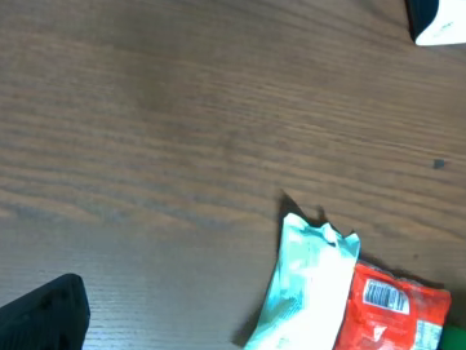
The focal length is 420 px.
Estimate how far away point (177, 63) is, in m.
0.362
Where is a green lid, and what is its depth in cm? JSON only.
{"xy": [464, 344], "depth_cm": 37.8}
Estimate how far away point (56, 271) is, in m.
0.314
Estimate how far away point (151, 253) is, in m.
0.336
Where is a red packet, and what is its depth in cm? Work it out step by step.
Location: (398, 309)
Endpoints: (344, 322), (436, 348)
Span in pixels = √((436 − 344)² + (348 − 322)²) = 96 px
Physical span ≈ 8.7 cm
Depth = focal length × physical span / span in pixels = 420 × 8.7 / 96 = 38.1 cm
